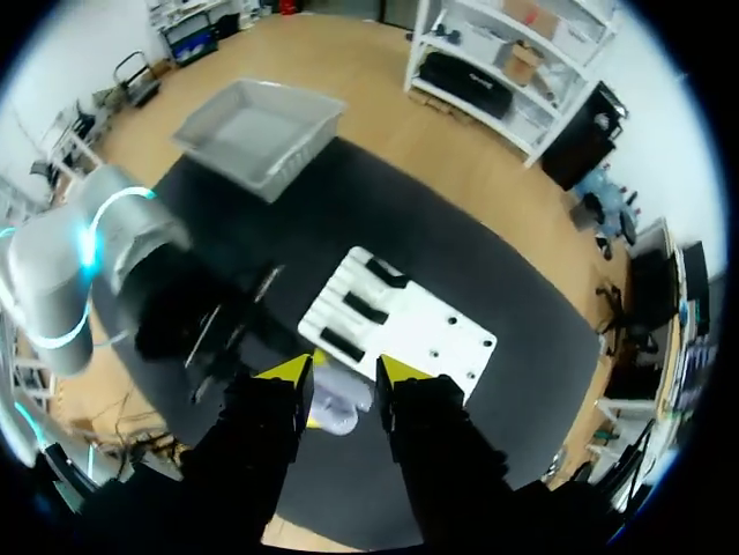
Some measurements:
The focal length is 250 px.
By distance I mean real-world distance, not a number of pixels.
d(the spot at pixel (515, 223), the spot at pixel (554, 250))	0.39 meters.
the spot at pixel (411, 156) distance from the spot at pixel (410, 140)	0.15 meters.
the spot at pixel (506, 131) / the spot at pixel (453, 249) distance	1.68 meters.
